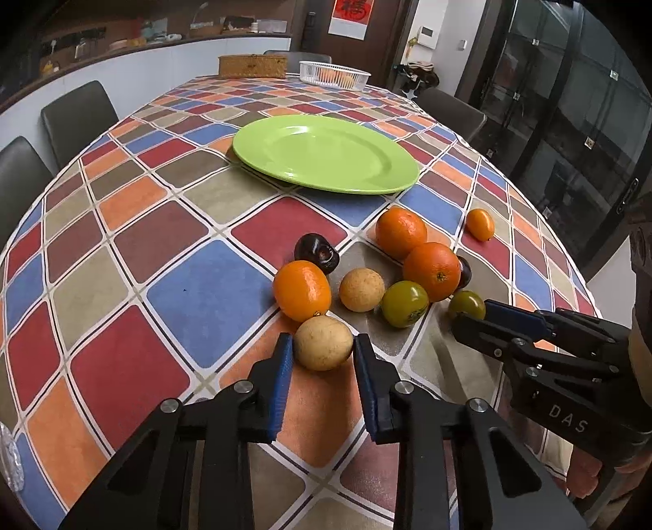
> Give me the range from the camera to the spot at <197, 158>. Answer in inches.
9.6
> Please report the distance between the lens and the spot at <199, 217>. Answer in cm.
18.3
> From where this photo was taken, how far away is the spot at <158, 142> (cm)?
26.6
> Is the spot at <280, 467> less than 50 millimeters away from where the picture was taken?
no
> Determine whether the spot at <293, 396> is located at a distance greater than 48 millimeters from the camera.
yes
